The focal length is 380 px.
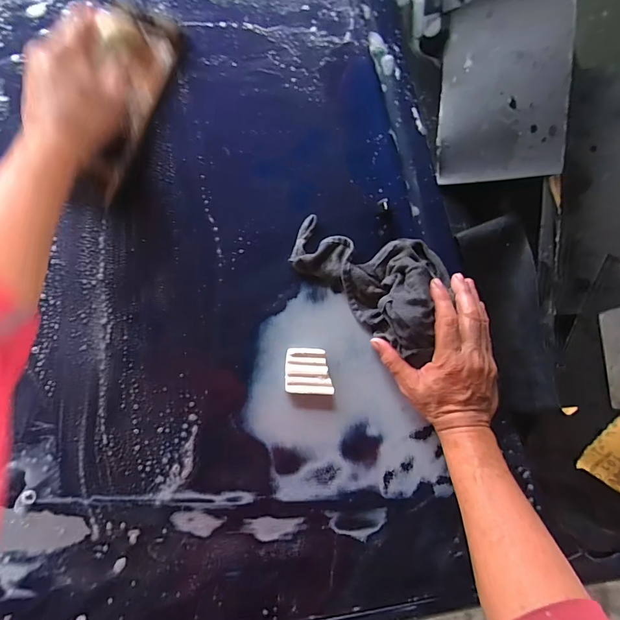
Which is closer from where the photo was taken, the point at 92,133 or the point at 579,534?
the point at 92,133

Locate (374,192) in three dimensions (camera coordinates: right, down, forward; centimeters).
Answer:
(7.8, -14.2, 45.7)

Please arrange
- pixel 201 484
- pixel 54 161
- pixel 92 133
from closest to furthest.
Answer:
pixel 54 161 < pixel 92 133 < pixel 201 484

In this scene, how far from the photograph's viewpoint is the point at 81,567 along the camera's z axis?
0.456 metres

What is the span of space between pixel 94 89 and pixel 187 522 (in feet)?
1.544

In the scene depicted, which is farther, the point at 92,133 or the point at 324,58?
the point at 324,58

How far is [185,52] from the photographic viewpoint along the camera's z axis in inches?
17.92

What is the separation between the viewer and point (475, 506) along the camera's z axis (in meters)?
0.347

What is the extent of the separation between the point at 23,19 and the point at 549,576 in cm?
79.3

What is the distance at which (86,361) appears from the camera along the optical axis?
1.429ft

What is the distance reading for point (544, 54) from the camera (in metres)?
0.442

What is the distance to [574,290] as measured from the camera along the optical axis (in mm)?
453

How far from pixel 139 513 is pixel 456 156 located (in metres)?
0.588

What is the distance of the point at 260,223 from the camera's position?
0.446 metres

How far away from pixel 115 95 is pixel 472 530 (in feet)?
1.752

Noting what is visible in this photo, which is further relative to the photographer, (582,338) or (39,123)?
(582,338)

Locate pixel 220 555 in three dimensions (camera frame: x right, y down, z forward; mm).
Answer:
(-108, 295, 452)

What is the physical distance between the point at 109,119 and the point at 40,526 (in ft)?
1.548

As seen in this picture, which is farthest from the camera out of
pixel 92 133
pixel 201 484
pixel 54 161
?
pixel 201 484

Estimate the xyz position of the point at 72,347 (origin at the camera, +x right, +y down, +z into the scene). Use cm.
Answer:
(-27.5, 4.4, 43.6)

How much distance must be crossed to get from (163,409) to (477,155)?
0.496 m

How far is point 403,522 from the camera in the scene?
45.0 cm

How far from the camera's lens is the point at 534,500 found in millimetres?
453
